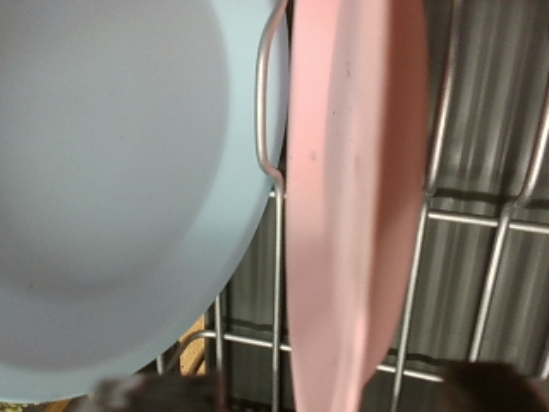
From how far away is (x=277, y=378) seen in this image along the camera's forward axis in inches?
10.59

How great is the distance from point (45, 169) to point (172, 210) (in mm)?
54

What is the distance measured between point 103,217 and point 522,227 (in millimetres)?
154

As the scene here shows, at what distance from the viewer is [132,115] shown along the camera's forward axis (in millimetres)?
170

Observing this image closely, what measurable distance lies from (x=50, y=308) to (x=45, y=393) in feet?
0.08

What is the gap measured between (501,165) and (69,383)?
176mm

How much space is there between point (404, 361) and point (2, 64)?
200 mm

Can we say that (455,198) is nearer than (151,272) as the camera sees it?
No

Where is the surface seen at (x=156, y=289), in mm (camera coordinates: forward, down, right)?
(189, 30, -45)

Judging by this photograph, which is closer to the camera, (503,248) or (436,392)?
(503,248)

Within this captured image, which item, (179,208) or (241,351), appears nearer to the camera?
(179,208)

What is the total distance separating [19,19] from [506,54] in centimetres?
16.5

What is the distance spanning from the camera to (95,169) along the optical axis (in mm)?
163

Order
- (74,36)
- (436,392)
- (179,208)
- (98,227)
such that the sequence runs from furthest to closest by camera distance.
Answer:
(436,392)
(179,208)
(98,227)
(74,36)

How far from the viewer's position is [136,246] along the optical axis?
0.18 metres

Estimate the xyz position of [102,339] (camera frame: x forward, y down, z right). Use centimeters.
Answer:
(16.6, 4.2, -5.7)

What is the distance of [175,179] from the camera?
0.19 m

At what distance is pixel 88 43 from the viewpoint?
0.15 metres

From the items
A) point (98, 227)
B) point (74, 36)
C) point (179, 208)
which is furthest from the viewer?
point (179, 208)

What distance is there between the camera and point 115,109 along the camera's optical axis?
0.16 meters

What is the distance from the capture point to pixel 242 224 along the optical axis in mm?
215

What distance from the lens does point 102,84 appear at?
0.16 meters

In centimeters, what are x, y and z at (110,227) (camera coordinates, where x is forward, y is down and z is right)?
(17.3, 0.7, -5.7)
